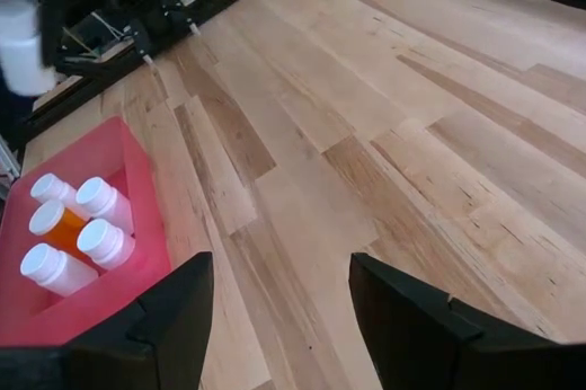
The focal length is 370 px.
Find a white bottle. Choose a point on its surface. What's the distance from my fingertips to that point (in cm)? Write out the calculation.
Where the fingertips would meet: at (285, 265), depth ≈ 10.9 cm
White bottle: at (59, 272), depth ≈ 36.9 cm
Ahead = object depth - fingertip depth = 36.9 - 10.9 = 26.0 cm
Right of the fingertips ≈ -20.3 cm
Down from the fingertips ≈ 5.1 cm
Total distance = √(ahead² + right² + down²) = √(26.0² + (-20.3)² + 5.1²) = 33.4 cm
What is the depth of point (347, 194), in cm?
33.7
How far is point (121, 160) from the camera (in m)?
0.52
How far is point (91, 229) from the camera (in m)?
0.35
